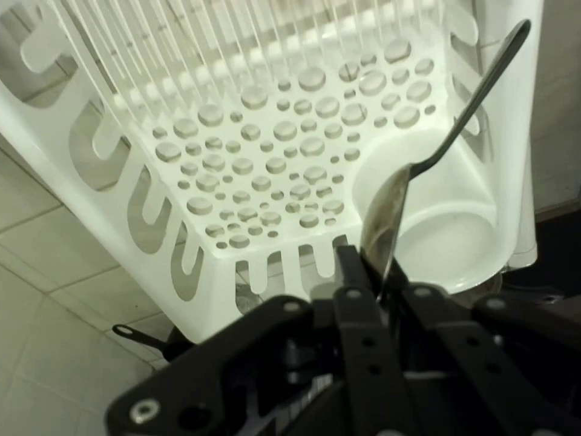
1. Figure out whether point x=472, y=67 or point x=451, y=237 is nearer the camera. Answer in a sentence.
I'd say point x=472, y=67.
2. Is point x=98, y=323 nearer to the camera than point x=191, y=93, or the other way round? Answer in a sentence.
That would be point x=191, y=93.
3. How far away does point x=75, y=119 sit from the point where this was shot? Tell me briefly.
Depth: 33.8 centimeters.
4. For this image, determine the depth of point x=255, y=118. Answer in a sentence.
Point x=255, y=118 sits about 41.6 centimeters away.
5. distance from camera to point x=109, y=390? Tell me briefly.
64.9 centimeters, roughly.
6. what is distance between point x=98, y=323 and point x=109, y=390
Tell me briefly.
Around 10.0 centimeters, point to point.
